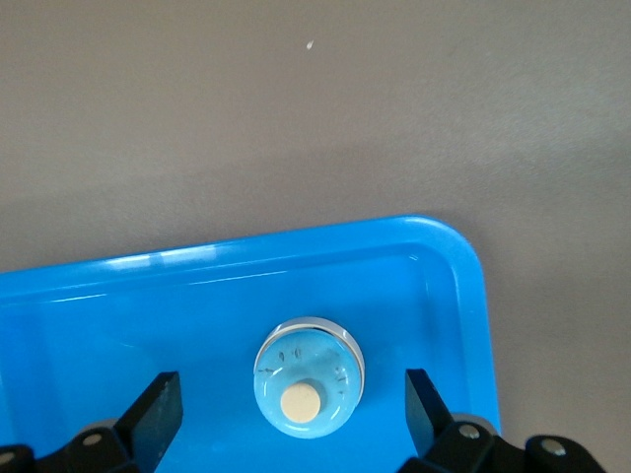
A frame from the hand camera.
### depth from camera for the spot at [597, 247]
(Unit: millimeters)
Roughly 209 millimeters from the viewpoint.

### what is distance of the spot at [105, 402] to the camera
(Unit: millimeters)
Maybe 246 millimeters.

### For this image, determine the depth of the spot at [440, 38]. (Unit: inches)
I'd say 8.2 inches.

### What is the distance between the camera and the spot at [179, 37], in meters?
That's 0.224 meters.

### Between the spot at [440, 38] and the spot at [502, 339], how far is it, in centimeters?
roughly 17.3 centimeters

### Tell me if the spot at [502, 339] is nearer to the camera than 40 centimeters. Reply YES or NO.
YES

